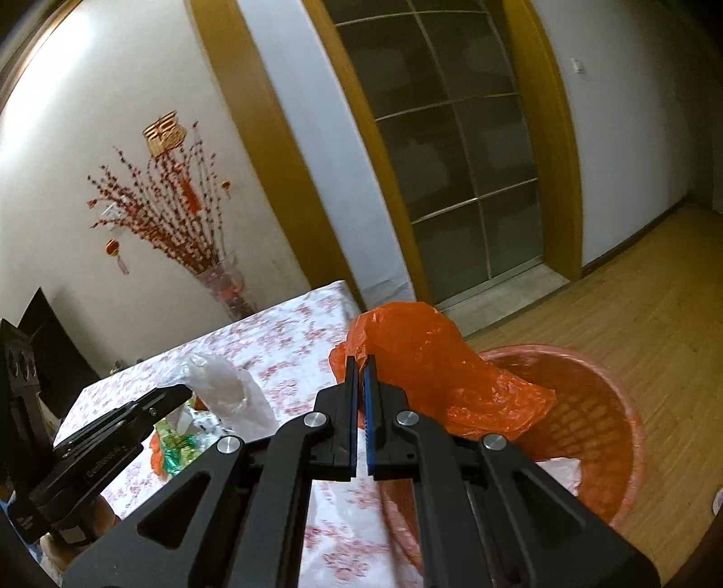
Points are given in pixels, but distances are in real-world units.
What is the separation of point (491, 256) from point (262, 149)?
125.7 centimetres

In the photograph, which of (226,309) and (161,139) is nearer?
(161,139)

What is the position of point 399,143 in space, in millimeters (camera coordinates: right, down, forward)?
(165, -654, 1076)

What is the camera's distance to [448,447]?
0.064m

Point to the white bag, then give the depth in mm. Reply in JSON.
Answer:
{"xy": [226, 385], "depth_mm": 173}

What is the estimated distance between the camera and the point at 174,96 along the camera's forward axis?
579 mm

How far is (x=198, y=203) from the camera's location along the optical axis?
366mm

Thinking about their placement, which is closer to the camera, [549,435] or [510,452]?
[510,452]

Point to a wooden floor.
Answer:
(633, 308)

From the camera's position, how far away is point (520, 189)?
125.6cm

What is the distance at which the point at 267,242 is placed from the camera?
901 mm

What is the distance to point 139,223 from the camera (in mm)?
475

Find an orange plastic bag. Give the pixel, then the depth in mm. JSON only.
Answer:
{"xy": [434, 367], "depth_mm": 144}

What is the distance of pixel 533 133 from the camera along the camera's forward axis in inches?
41.75

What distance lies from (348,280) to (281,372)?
0.639 metres

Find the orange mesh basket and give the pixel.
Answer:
(601, 407)

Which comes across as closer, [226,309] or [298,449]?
[298,449]

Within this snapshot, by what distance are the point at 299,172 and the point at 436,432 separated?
873 millimetres

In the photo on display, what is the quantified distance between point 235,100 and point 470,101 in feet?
3.355

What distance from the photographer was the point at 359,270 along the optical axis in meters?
1.016

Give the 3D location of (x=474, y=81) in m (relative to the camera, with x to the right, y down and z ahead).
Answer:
(0.540, -1.013, 0.957)
